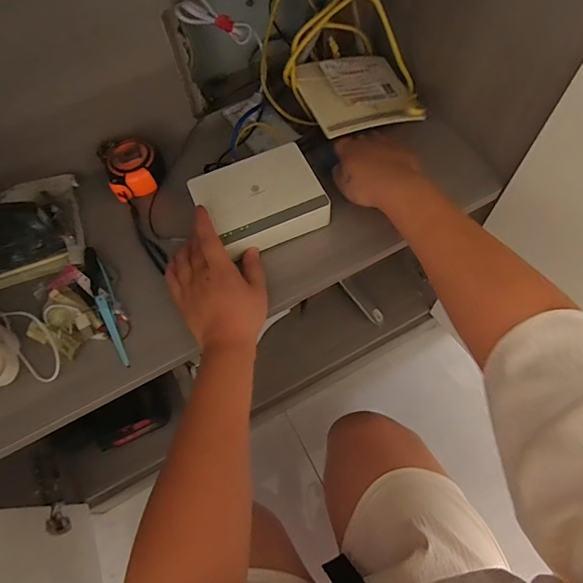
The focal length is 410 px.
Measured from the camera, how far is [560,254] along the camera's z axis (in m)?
0.486

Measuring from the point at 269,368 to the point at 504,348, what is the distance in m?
0.559

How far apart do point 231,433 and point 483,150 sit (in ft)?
1.449

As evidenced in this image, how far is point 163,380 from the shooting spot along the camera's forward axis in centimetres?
76.0

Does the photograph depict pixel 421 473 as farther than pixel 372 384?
No

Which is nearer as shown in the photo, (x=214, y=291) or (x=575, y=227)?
(x=214, y=291)

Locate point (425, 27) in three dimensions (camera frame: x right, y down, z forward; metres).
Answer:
(0.167, -0.329, 0.517)

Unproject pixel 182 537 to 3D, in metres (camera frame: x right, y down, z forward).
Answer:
(-0.076, 0.171, 0.288)

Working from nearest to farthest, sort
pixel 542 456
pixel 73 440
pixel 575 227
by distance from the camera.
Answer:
pixel 542 456
pixel 575 227
pixel 73 440

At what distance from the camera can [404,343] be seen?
33.57 inches

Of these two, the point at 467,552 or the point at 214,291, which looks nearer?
the point at 214,291

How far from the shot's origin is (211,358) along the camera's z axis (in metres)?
0.384

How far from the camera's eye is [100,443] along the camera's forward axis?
72.2 cm

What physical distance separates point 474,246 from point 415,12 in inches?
13.96

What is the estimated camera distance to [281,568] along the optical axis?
529 millimetres

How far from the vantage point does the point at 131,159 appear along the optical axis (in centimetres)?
50.7

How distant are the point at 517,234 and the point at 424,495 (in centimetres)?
34.1

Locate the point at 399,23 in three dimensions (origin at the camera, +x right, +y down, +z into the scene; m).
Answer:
(0.143, -0.354, 0.548)

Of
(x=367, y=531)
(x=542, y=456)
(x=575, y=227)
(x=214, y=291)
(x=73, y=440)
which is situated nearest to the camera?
(x=542, y=456)

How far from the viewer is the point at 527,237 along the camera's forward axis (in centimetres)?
50.2

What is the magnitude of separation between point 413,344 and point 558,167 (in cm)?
47.7

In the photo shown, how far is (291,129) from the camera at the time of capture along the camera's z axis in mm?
548

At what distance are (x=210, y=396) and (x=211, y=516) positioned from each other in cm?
9.3
